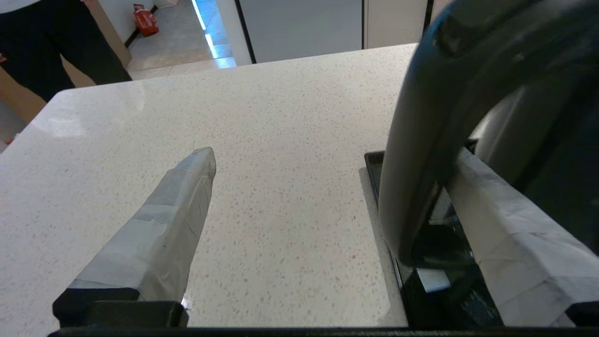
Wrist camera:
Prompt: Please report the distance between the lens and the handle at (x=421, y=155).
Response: about 12.5 centimeters

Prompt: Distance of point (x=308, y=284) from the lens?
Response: about 28.6 centimeters

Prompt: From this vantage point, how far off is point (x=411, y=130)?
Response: about 12.5 centimeters

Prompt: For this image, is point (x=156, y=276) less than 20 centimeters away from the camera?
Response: yes

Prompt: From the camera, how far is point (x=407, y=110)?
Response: about 12.5 centimeters

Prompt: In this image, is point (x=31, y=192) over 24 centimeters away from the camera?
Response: yes

